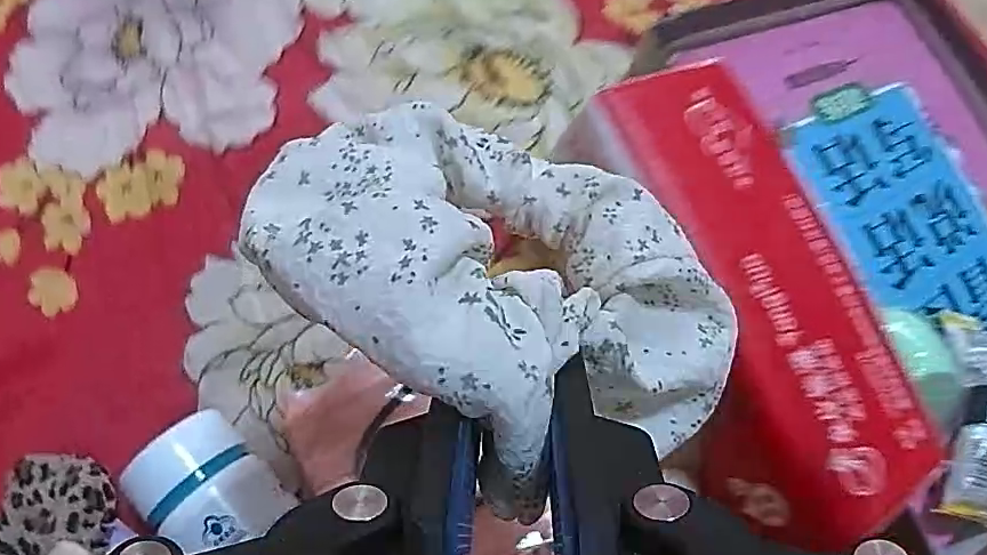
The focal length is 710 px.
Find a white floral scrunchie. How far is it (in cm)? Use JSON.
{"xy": [362, 222], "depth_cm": 11.4}
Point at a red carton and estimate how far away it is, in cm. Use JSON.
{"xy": [819, 439], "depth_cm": 19.5}
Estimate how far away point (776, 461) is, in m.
0.195
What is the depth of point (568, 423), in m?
0.096
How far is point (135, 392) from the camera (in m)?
0.238
